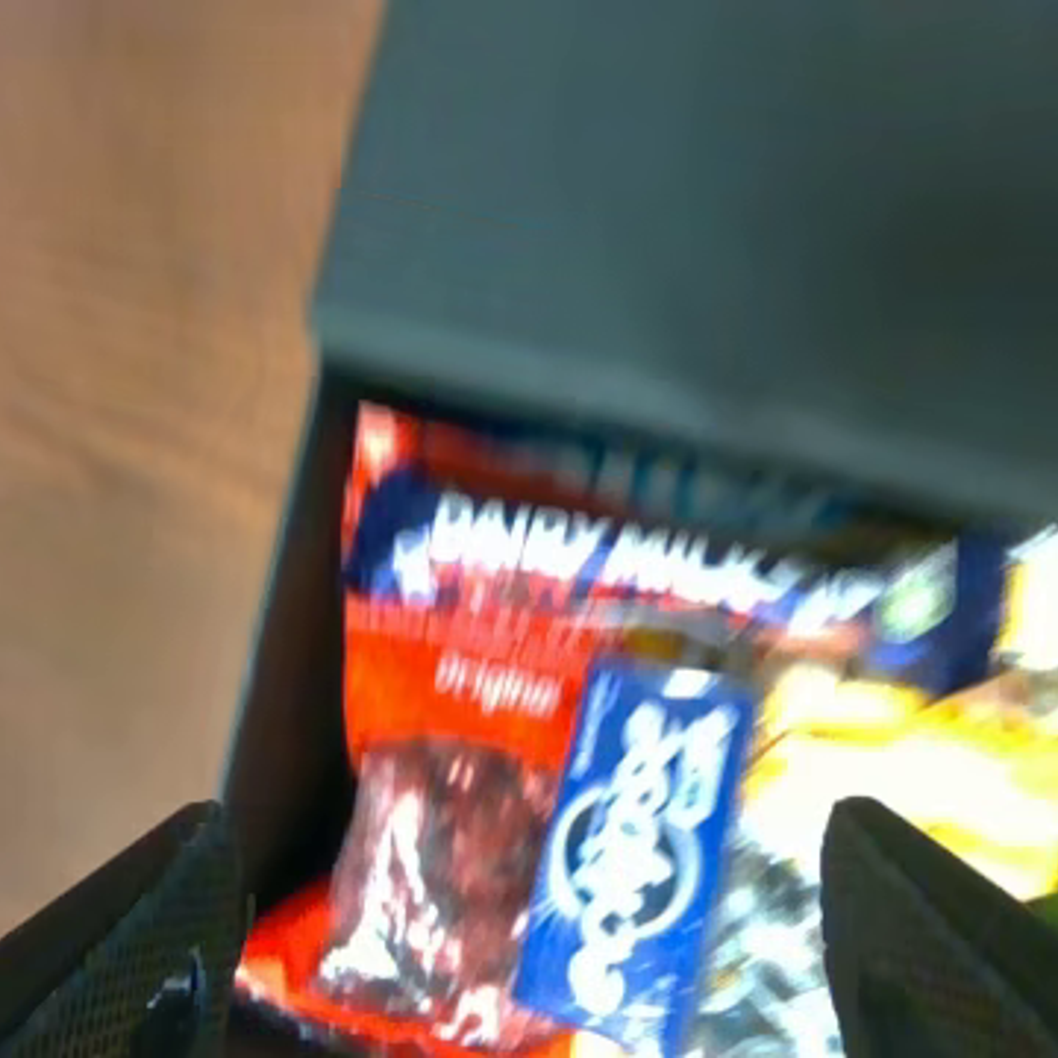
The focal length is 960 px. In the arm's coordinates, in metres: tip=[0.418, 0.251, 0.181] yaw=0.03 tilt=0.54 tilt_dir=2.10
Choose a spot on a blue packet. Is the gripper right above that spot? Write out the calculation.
Blue packet: pixel (662, 724)
Where the gripper would land: (667, 708)
Offset right in the picture ≈ -0.001 m
Offset up in the picture ≈ -0.004 m
Picture right, in the arm's axes = (cos(yaw), sin(yaw)) = (cos(0.03), sin(0.03)) = (1.000, 0.030)
Picture up, in the arm's axes = (-sin(yaw), cos(yaw)) = (-0.030, 1.000)
Move = offset right · picture right + offset up · picture up = -0.001 · (1.000, 0.030) + (-0.004) · (-0.030, 1.000) = (-0.001, -0.004) m
New position = tip + move = (0.418, 0.251) + (-0.001, -0.004) = (0.417, 0.247) m
Distance to move = √((-0.001)² + (-0.004)²) = 0.004 m
Lined up (within 0.02 m)? 0.004 < 0.02, so yes
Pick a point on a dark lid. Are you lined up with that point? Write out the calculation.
Dark lid: pixel (930, 248)
Where the gripper would land: (667, 708)
Offset right in the picture ≈ 0.052 m
Offset up in the picture ≈ 0.090 m
Picture right, in the arm's axes = (cos(yaw), sin(yaw)) = (cos(0.03), sin(0.03)) = (1.000, 0.030)
Picture up, in the arm's axes = (-sin(yaw), cos(yaw)) = (-0.030, 1.000)
Move = offset right · picture right + offset up · picture up = 0.052 · (1.000, 0.030) + 0.090 · (-0.030, 1.000) = (0.049, 0.092) m
New position = tip + move = (0.418, 0.251) + (0.049, 0.092) = (0.467, 0.343) m
Distance to move = √(0.049² + 0.092²) = 0.104 m
Lined up (within 0.02 m)? 0.104 ≥ 0.02, so no
